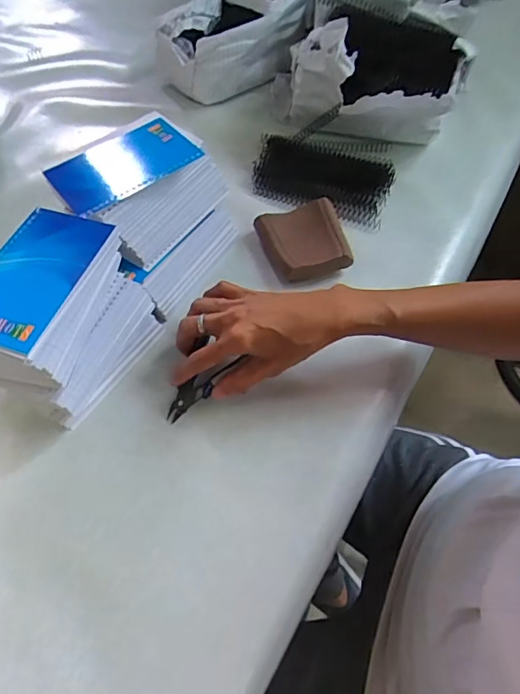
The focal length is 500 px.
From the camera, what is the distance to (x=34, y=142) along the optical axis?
2.065 ft

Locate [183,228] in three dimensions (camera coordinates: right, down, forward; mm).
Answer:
(-75, -117, 482)

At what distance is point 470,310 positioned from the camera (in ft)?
1.401

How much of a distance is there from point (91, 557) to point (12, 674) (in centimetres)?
8.5

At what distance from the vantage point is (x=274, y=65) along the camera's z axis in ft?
2.253

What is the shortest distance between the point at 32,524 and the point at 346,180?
19.24 inches

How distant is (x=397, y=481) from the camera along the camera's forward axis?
57.4 centimetres

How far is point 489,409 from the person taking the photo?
143.2cm

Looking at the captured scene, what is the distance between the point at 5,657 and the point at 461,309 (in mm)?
434

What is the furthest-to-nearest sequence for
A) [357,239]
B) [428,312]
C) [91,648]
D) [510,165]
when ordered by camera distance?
[510,165] > [357,239] > [428,312] > [91,648]

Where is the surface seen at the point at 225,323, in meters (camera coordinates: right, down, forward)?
(-0.030, -0.021, 0.423)

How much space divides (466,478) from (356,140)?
42.5cm

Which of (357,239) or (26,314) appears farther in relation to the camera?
(357,239)

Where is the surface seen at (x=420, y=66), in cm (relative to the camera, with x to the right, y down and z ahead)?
(19.1, -33.5, 59.2)

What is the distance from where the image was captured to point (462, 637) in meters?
0.389

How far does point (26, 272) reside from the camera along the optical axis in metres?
0.378

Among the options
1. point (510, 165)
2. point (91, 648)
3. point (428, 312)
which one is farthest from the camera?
point (510, 165)

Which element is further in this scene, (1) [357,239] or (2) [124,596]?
(1) [357,239]

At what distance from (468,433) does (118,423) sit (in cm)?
125.1

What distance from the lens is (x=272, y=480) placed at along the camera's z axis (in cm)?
42.1

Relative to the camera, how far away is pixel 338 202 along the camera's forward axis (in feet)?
1.914

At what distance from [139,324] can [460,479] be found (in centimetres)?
37.6

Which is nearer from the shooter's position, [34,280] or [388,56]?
[34,280]
